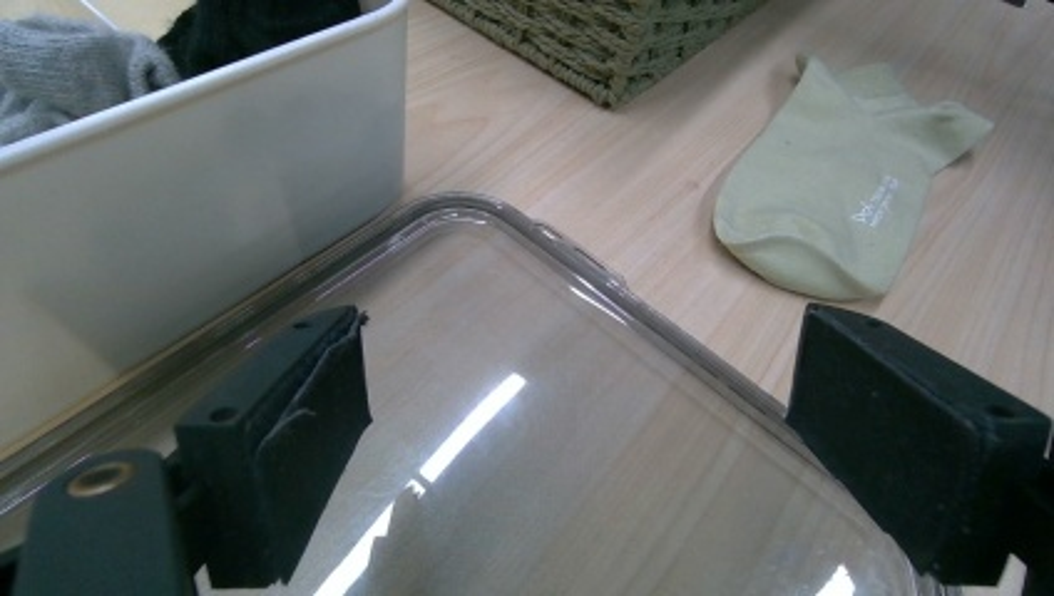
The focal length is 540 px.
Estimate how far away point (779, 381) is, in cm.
17.7
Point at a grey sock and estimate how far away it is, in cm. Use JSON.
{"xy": [68, 68], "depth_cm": 11.1}
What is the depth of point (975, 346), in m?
0.196
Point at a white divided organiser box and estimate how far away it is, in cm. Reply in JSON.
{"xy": [224, 187], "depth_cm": 12.9}
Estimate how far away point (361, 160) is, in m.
0.162
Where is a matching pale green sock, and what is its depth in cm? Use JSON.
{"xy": [846, 187], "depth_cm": 23.8}
